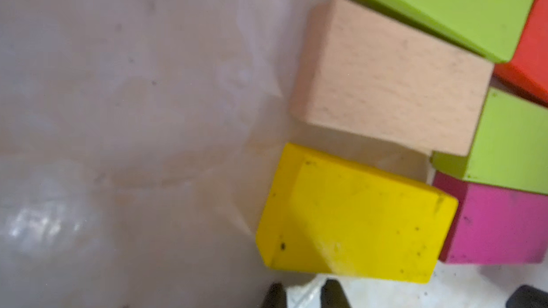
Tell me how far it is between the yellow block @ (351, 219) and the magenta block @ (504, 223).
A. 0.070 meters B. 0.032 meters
A.
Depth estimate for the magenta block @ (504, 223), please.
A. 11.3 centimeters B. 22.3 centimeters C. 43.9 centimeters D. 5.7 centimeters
A.
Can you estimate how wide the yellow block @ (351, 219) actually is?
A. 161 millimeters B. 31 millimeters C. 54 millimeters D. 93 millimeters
B.
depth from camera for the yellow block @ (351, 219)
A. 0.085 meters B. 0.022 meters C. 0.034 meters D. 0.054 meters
A.
